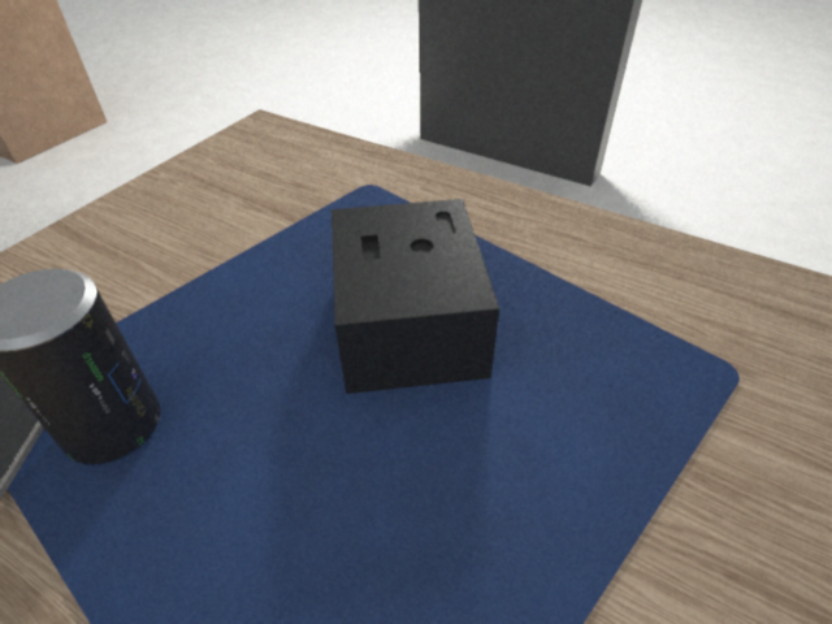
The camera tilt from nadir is 46°.
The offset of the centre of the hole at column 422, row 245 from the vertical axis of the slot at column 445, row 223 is 34 mm.
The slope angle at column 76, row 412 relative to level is 90°.
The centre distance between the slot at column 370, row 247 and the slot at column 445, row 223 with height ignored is 65 mm.
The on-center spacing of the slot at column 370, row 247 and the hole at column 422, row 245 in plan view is 39 mm.
